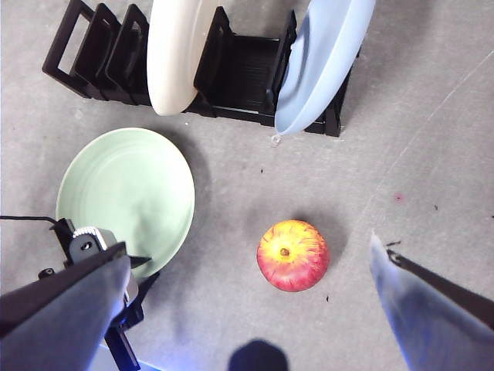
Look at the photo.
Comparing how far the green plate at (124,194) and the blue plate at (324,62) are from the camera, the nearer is the blue plate.
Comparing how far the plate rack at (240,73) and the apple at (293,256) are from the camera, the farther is the plate rack.
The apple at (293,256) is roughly 0.069m across.
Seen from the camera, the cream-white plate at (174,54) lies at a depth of 0.318m.
